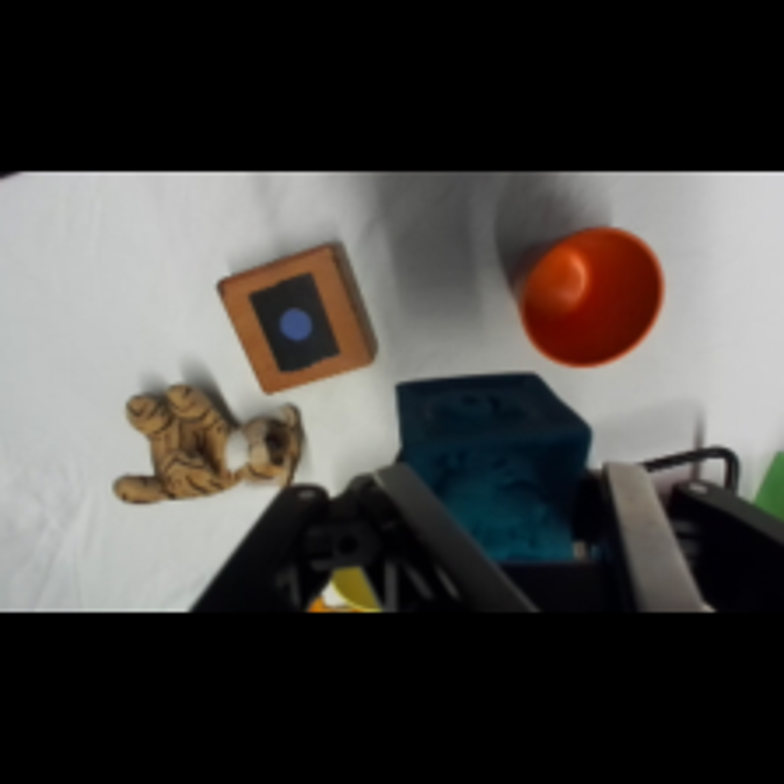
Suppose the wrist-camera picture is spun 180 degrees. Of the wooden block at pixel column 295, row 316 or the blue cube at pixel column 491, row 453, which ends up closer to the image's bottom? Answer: The wooden block
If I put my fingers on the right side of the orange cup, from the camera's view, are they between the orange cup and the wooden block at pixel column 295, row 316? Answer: No
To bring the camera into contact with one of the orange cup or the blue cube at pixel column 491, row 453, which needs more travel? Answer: The orange cup
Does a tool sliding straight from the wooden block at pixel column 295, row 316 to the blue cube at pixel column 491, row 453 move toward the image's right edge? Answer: Yes
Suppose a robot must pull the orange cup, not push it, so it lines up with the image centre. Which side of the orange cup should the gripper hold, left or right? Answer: Left
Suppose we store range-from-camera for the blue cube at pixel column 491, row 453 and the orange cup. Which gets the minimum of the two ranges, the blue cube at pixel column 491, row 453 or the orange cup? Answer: The blue cube
